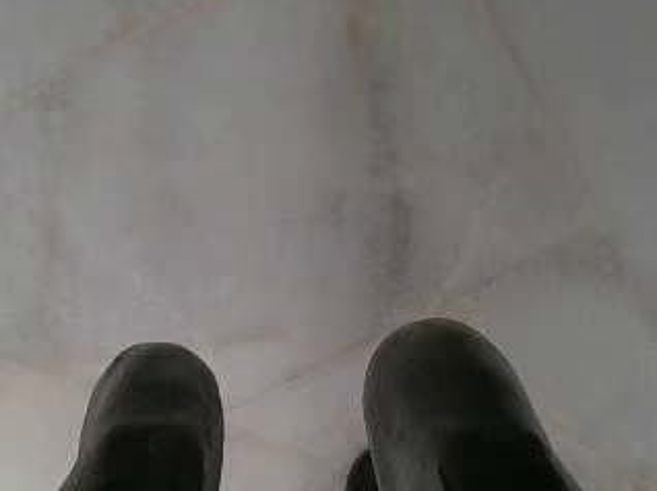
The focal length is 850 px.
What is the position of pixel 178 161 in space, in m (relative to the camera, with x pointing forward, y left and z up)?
(0.683, 0.122, 0.067)

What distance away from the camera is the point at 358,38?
0.693 m

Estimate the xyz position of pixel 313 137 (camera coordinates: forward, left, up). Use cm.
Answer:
(68.3, 1.4, 8.4)

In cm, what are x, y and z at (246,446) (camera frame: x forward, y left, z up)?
(65.3, 6.5, -15.9)

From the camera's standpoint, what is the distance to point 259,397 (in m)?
0.658

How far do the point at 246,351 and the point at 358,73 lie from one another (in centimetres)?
23.7

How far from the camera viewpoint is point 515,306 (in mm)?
663

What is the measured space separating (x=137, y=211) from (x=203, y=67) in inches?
5.02

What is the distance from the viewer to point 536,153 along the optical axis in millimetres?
679

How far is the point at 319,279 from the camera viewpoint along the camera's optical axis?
667 millimetres

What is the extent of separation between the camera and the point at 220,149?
683 mm

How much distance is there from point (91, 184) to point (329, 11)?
0.771ft

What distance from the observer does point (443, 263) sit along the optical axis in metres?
0.668

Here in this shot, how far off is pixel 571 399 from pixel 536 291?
86 mm

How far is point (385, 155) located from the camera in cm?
68.0

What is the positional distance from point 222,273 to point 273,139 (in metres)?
0.114

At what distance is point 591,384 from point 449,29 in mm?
296

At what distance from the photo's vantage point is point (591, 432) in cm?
65.2
